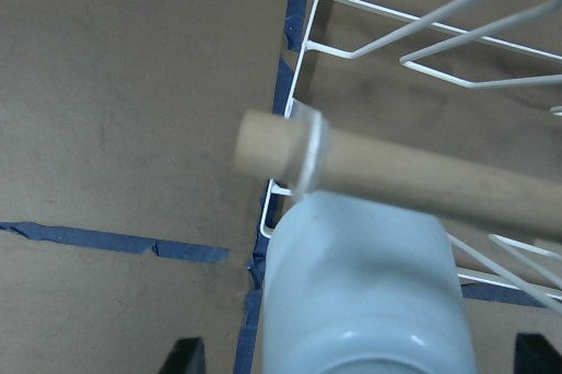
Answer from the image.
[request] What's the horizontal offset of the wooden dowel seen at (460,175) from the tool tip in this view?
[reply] 1.8 cm right
